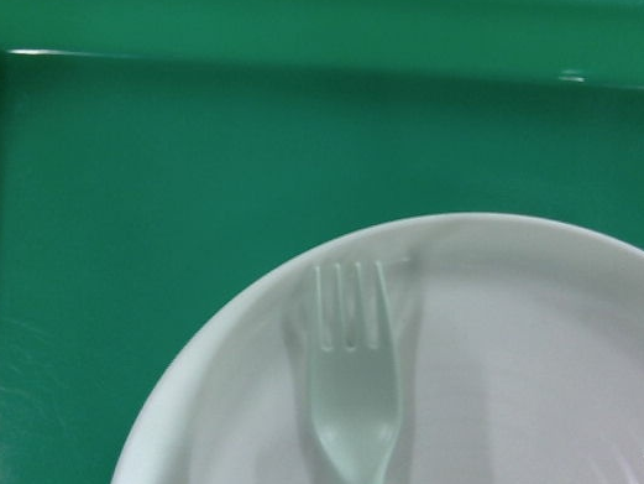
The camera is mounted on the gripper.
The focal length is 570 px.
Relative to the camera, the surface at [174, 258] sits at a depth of 165 mm.
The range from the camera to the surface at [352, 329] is 156 mm.
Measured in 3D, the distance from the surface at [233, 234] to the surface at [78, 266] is 45 mm.
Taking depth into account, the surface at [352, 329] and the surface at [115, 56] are 103 mm apart.
